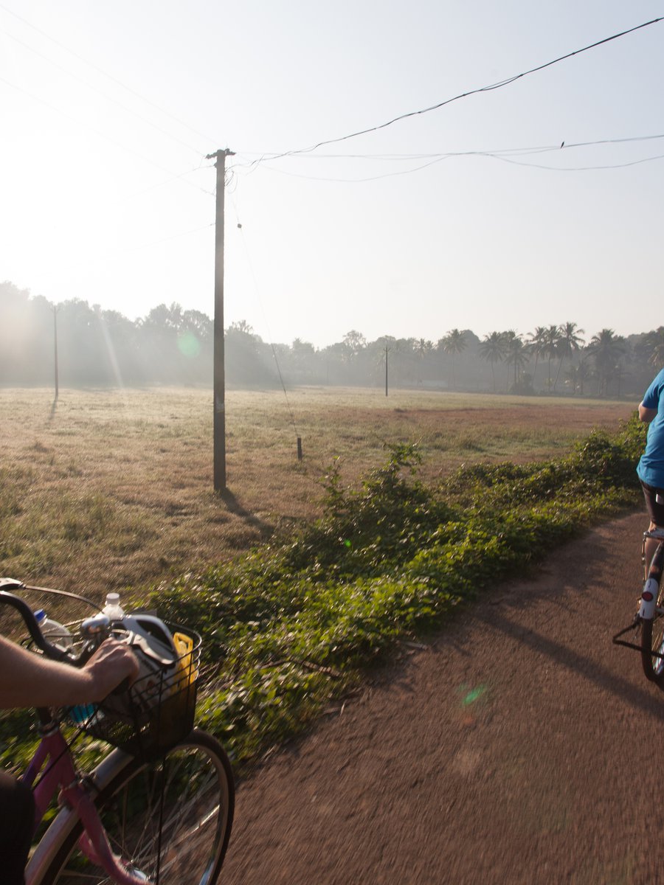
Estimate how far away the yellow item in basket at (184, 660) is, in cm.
181.7
